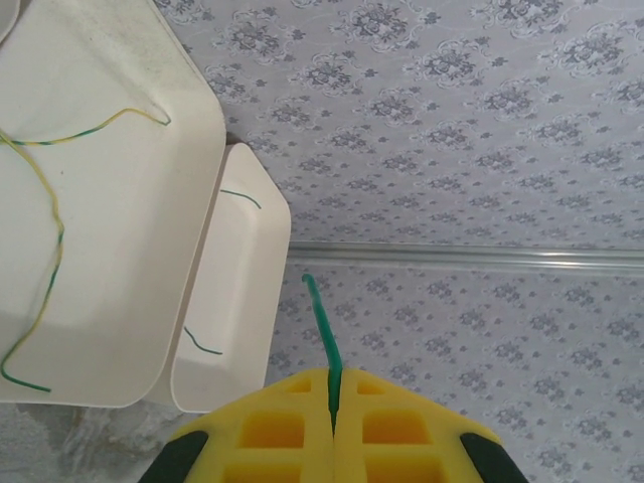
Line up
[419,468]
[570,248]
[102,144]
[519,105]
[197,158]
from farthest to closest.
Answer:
[570,248] > [197,158] > [519,105] > [102,144] > [419,468]

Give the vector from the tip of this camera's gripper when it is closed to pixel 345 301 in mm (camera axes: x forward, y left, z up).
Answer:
(769, -39, -94)

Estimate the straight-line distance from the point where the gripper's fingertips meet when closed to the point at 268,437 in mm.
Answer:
23

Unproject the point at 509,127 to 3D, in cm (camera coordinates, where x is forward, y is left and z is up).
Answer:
(47.8, -22.3, 14.0)

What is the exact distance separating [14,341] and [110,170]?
0.19 metres

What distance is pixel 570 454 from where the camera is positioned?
2.163ft

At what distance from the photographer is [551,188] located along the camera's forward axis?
0.58 meters

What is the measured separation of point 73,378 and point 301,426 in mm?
406

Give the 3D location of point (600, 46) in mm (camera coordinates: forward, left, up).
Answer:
(364, -255, 182)

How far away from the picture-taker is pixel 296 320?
87.1 centimetres

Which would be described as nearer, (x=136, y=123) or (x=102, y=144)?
(x=102, y=144)

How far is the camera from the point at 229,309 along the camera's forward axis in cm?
68.4

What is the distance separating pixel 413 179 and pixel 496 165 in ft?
0.40

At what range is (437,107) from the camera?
463mm

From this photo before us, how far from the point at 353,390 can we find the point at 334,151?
51.7 centimetres

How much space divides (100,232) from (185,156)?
0.15 m

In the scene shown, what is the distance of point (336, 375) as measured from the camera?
0.276 ft

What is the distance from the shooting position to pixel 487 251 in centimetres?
80.2

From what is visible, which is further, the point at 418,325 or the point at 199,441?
the point at 418,325

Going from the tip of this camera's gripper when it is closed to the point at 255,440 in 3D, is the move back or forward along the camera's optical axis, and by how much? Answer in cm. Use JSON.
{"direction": "back", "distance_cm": 2.2}

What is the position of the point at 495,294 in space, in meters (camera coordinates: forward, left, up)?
(0.791, -0.339, -0.105)

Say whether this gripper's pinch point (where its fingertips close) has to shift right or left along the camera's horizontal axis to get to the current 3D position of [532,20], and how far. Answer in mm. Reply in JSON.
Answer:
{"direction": "right", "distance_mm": 183}

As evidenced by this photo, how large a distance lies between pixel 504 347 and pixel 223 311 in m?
0.53

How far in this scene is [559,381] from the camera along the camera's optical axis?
27.73 inches

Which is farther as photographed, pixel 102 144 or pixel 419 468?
pixel 102 144

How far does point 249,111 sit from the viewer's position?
20.09 inches

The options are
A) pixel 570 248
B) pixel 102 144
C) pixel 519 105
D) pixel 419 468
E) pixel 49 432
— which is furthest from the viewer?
pixel 570 248
